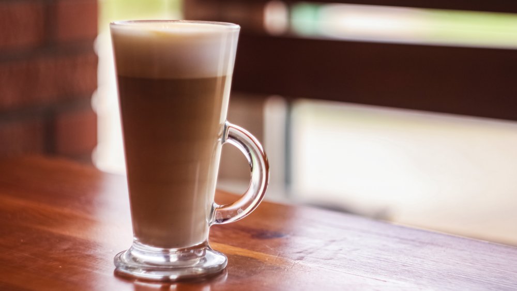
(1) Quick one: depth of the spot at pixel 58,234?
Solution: About 69.5 cm.
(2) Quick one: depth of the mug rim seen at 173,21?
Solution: About 62.5 cm.
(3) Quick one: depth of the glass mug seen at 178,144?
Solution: About 59.9 cm.
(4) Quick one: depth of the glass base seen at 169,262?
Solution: About 61.7 cm.
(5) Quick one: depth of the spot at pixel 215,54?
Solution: About 59.7 cm.
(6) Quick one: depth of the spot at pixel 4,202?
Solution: About 77.9 cm.
